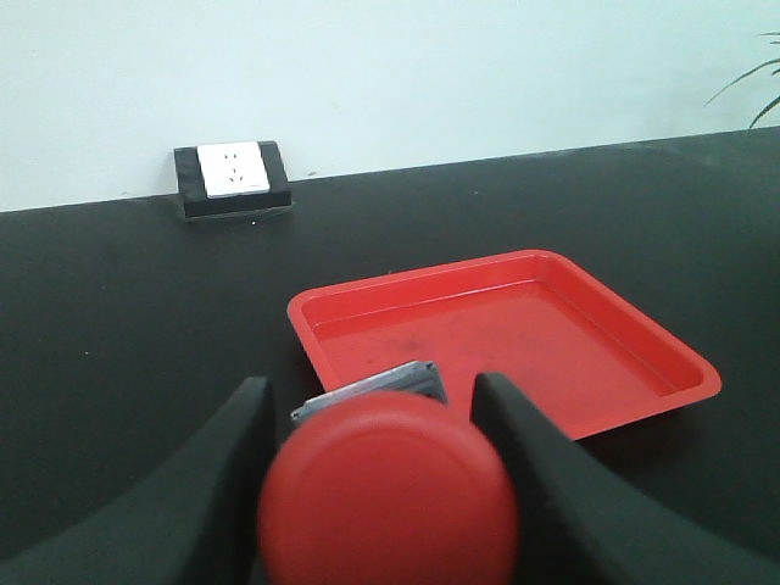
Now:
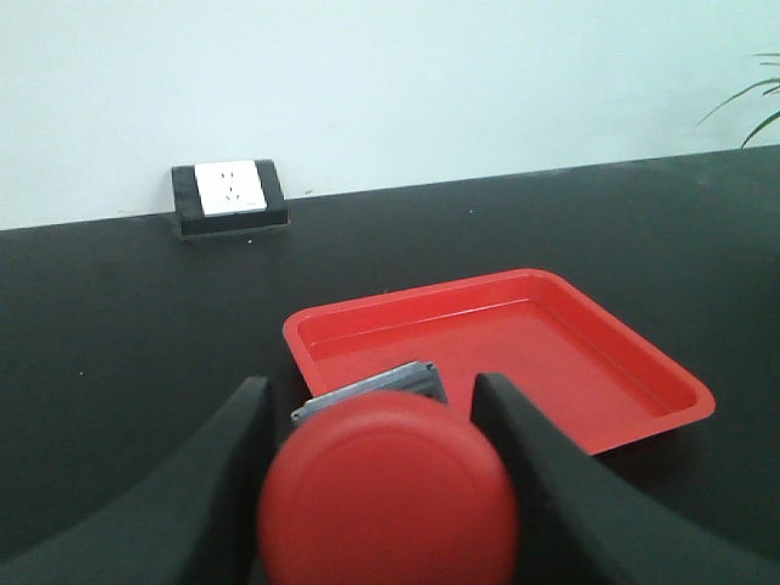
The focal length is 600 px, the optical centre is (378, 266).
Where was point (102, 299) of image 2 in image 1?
[106, 280]
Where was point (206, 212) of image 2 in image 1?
[210, 194]
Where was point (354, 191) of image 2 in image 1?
[357, 173]
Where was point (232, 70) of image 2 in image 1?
[234, 49]
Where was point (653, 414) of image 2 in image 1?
[658, 394]
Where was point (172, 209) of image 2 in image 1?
[175, 190]
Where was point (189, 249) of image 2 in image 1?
[192, 230]
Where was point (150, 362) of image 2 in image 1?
[154, 342]
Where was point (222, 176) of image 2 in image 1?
[225, 157]
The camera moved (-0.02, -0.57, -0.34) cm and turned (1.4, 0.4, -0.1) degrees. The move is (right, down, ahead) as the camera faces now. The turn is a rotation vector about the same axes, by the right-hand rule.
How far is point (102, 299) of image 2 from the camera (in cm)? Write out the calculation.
Same point in image 1: (106, 280)
Lens distortion: small
Corrected for the turn = (106, 280) rotated by (-1.4, -0.4, 0.1) degrees = (101, 294)
Parallax in y = 294 − 299 = -5 px, too small to triangulate
Estimated depth ≈ 68.1 cm
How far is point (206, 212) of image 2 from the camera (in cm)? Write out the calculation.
Same point in image 1: (210, 194)
Lens distortion: small
Corrected for the turn = (210, 194) rotated by (-1.4, -0.4, 0.1) degrees = (206, 208)
Parallax in y = 208 − 212 = -4 px, too small to triangulate
Estimated depth ≈ 82.3 cm
